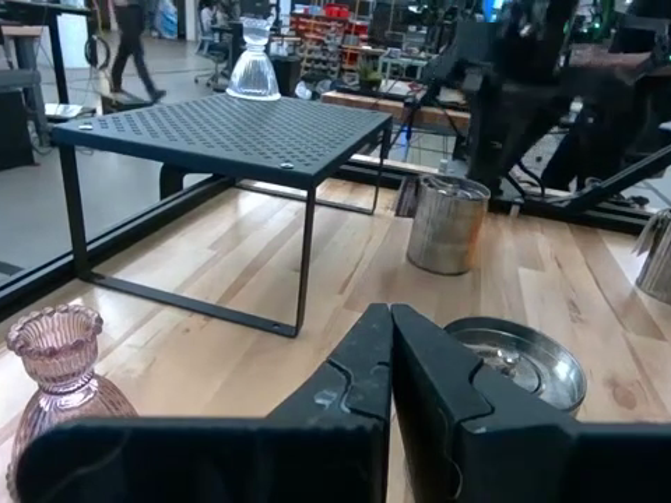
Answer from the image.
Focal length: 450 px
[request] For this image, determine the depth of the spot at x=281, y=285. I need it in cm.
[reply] Approx. 45.2 cm.
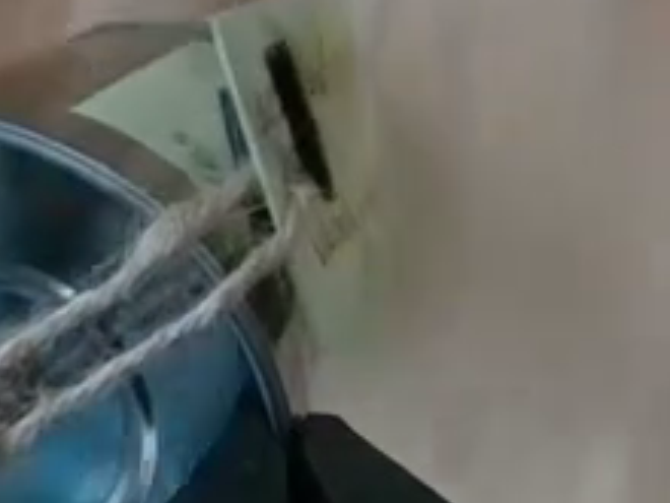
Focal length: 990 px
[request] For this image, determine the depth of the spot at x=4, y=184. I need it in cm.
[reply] Approx. 11.2 cm.
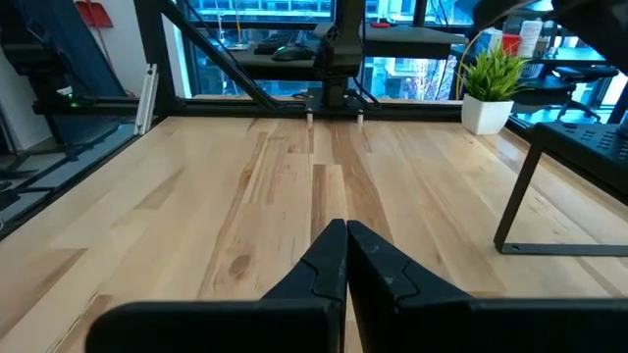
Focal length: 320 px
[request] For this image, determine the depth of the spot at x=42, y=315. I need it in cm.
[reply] Approx. 24.5 cm.
